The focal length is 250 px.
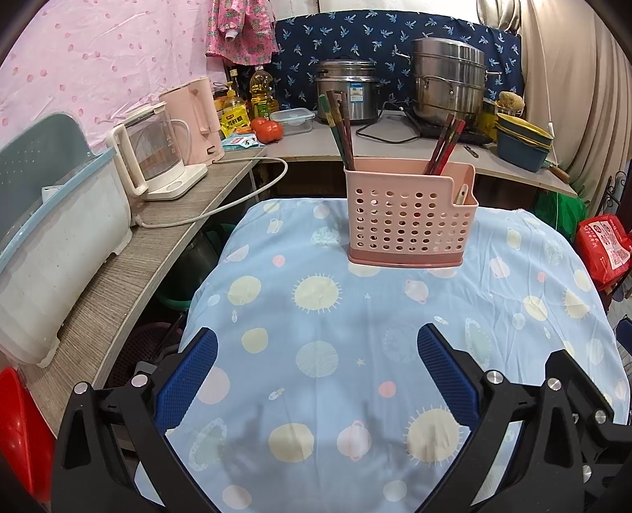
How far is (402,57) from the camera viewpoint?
2.429 feet

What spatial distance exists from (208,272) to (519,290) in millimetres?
691

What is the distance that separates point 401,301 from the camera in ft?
1.018

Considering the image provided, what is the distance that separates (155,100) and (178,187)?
46.9 cm

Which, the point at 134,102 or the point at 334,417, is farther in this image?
the point at 134,102

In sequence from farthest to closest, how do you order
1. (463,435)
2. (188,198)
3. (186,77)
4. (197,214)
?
(186,77) > (188,198) > (197,214) > (463,435)

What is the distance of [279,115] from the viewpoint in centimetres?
78.6

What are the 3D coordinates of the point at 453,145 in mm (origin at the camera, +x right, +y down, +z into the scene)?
(184, -148, 270)

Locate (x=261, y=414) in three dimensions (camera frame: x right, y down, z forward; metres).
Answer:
(-0.058, 0.169, 0.219)

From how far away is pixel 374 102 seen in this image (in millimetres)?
781

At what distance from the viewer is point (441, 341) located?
0.288ft

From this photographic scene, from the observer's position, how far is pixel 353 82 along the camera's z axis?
27.51 inches

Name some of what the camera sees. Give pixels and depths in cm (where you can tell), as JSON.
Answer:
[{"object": "glass kettle", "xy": [155, 155]}, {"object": "pink perforated utensil holder", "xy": [407, 219], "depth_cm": 30.4}, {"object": "blue planet-print cloth", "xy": [355, 335], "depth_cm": 28.3}, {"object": "pale spoon handle", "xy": [461, 195], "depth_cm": 31.4}, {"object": "steel steamer", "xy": [447, 83], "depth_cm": 54.6}, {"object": "pink kettle", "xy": [195, 119], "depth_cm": 49.6}]

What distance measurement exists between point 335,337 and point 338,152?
514 millimetres

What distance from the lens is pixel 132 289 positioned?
285 millimetres

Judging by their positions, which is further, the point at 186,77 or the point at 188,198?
the point at 186,77

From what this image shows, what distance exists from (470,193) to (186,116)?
0.632 metres

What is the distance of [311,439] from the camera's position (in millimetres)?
198
